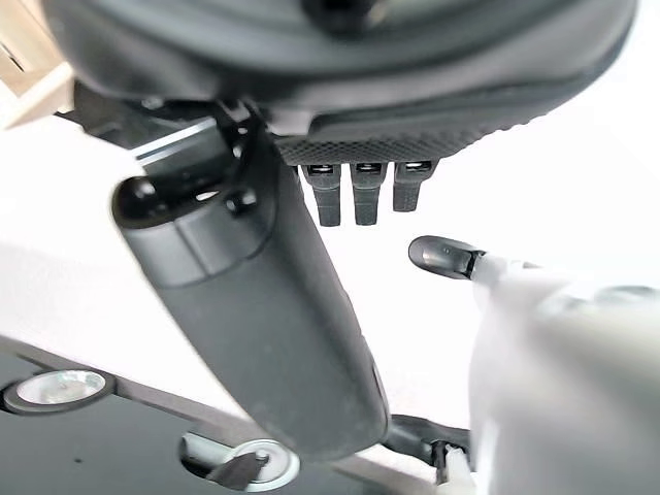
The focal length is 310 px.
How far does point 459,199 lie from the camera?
538mm

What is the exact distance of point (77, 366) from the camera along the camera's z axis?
0.698 metres

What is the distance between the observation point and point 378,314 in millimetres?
574

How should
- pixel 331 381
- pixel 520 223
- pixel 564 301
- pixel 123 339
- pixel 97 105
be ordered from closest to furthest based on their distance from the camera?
pixel 97 105 → pixel 331 381 → pixel 564 301 → pixel 520 223 → pixel 123 339

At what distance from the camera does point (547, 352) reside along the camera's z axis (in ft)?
0.550

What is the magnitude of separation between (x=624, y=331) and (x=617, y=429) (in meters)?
0.050

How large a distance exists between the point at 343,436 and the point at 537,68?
0.090m

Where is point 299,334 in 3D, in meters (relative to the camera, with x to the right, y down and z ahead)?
(-0.006, 0.016, 0.065)

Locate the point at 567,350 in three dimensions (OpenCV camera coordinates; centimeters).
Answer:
(12.3, 4.8, 15.8)

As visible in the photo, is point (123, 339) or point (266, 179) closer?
point (266, 179)

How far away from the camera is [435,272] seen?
545 millimetres

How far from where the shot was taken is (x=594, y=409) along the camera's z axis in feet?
0.425

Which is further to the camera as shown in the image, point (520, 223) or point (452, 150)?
point (520, 223)

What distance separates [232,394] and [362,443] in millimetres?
41

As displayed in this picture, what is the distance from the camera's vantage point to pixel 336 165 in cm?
11.8

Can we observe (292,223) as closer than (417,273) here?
Yes

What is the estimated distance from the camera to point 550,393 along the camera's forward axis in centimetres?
15.2

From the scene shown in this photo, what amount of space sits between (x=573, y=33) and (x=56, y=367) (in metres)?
0.979

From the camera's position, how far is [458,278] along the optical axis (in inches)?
21.06

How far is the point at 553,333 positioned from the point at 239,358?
18.2 cm

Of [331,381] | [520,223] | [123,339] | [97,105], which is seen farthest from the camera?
[123,339]

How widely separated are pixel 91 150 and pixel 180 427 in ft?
1.959

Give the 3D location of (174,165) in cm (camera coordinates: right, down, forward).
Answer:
(-2.8, -1.6, 5.6)
